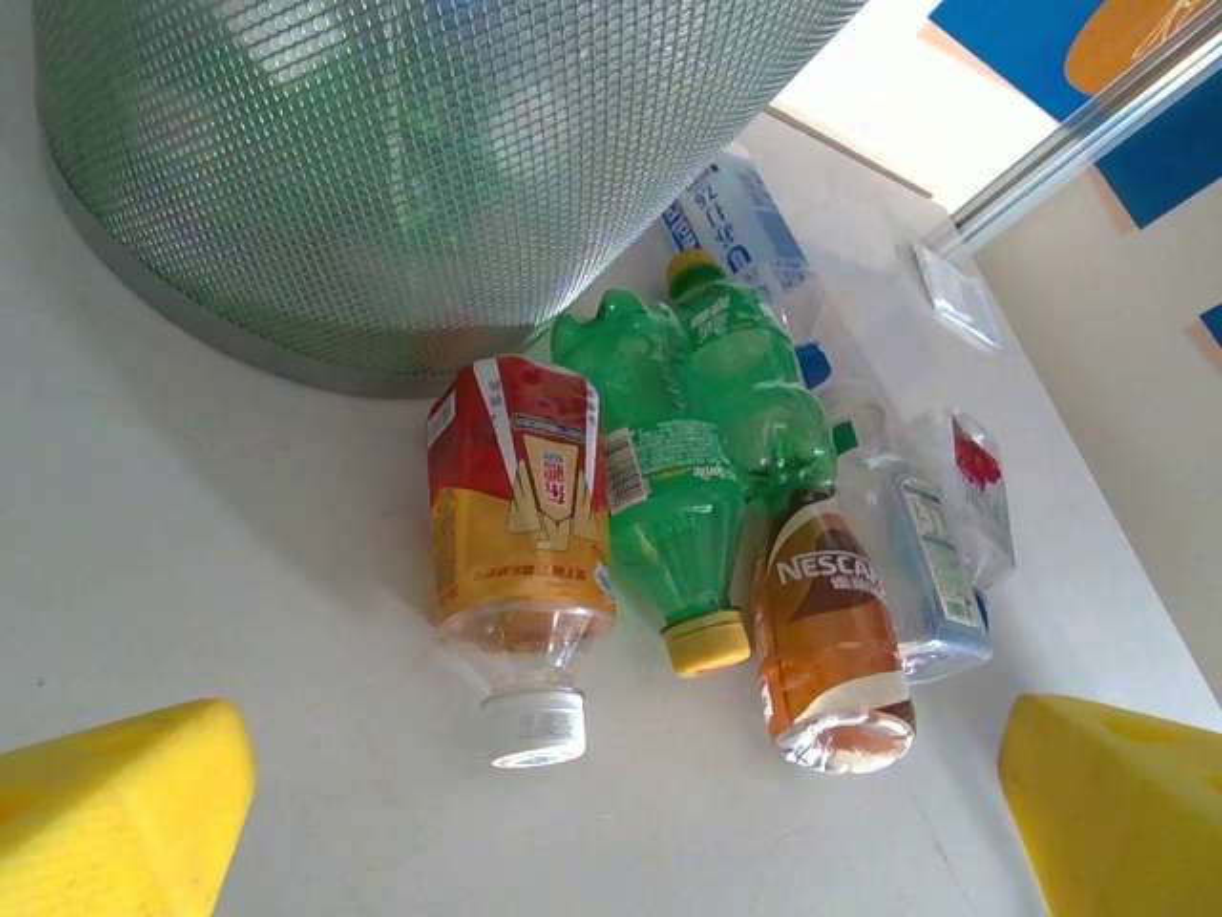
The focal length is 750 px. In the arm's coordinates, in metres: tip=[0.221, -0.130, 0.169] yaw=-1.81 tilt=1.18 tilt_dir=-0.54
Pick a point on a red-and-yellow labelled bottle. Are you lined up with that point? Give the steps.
Red-and-yellow labelled bottle: pixel (520, 526)
Spot straight below the gripper: (287, 880)
Error right in the image ≈ 0.033 m
Error up in the image ≈ 0.093 m
Image right, in the arm's axes = (cos(yaw), sin(yaw)) = (cos(-1.81), sin(-1.81)) = (-0.237, -0.972)
Image up, in the arm's axes = (-sin(yaw), cos(yaw)) = (0.972, -0.237)
Move = error right × image right + error up × image up = 0.033 × (-0.237, -0.972) + 0.093 × (0.972, -0.237) = (0.083, -0.054) m
New position = tip + move = (0.221, -0.130) + (0.083, -0.054) = (0.304, -0.184) m
Length of the move = √(0.083² + (-0.054)²) = 0.099 m
Lined up (within 0.02 m)? 0.099 ≥ 0.02, so no
